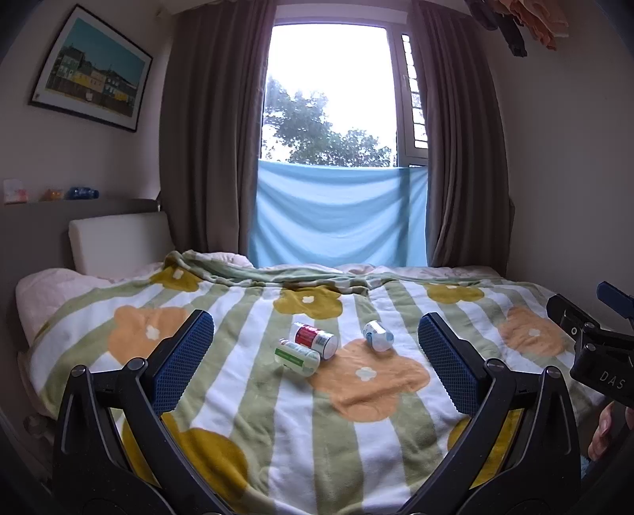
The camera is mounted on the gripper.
Depth of the flowered blanket at [277, 416] from the viewer? -> ~0.338m
How far back from the lens is the spot at pixel [226, 370]? -> ~0.463m
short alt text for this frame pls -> Open gripper facing bottles on a bed
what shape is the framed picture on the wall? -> It's rectangular.
Need depth of the spot at pixel [279, 357] from the camera. -> ~0.490m
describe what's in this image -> A black gripper with blue-padded fingers is open over a bed with a striped, flowered blanket and a few small bottles on it, in front of a curtained window.
